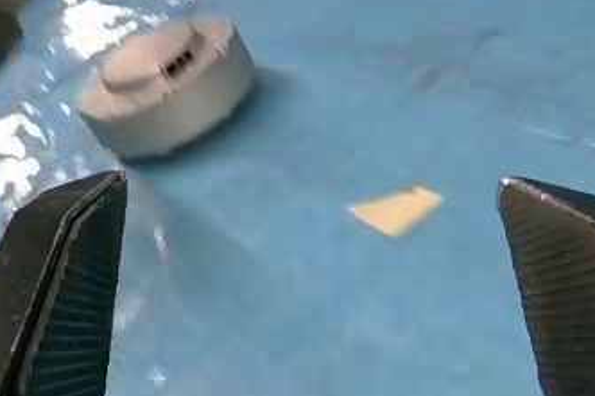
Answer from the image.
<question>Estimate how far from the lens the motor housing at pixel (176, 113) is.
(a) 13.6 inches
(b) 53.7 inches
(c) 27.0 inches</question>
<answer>a</answer>
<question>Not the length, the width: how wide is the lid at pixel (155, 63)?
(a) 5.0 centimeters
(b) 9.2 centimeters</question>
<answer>b</answer>
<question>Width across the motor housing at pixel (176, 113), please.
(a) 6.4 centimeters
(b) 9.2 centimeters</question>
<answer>b</answer>
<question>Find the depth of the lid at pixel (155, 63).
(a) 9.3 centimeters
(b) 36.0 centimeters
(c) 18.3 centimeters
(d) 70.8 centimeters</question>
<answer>b</answer>
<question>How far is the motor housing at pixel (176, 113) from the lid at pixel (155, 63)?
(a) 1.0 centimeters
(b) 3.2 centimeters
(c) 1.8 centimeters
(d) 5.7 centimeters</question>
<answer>b</answer>
